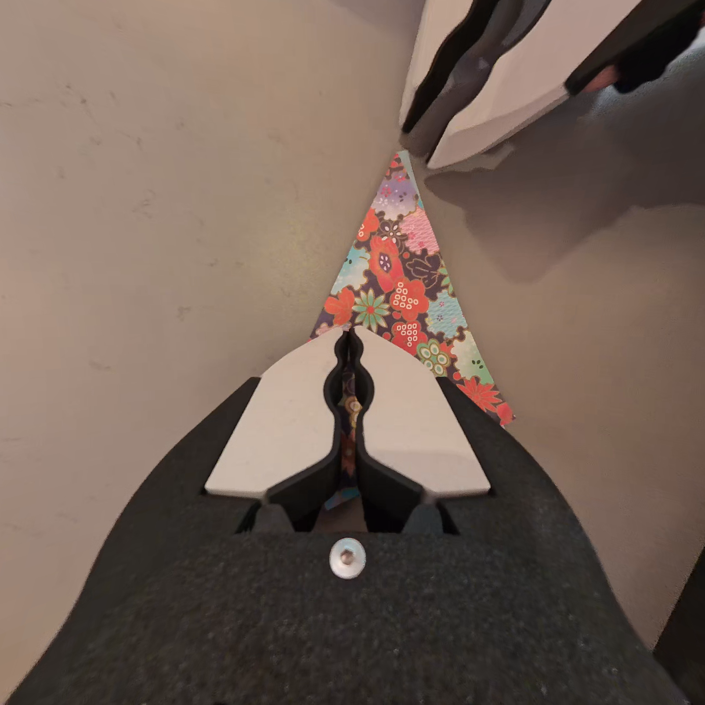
depth from camera for the spot at pixel [67, 435]
A rough figure will do.
=> Maybe 14 cm.
Give me the depth of the spot at pixel [84, 436]. A rough figure will do.
=> 14 cm from the camera.
I need the actual distance from the beige counter at [172, 191] to the paper at [404, 290], not the on-screen one. A rough figure will do.
=> Roughly 13 cm in a straight line.
